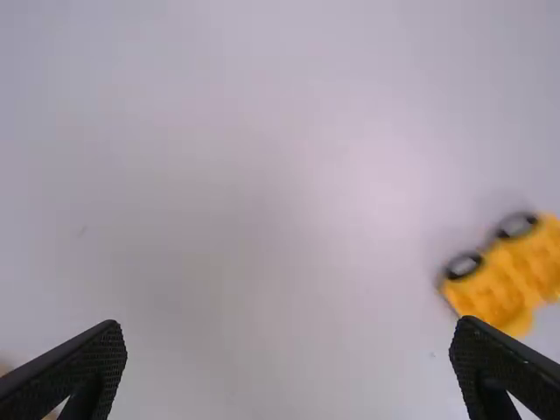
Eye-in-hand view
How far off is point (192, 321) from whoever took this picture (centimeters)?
26.6
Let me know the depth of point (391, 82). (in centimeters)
25.3
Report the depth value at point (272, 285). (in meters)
0.264
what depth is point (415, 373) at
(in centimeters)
26.8
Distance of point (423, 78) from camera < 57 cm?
Yes
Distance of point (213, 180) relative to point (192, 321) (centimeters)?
11.1
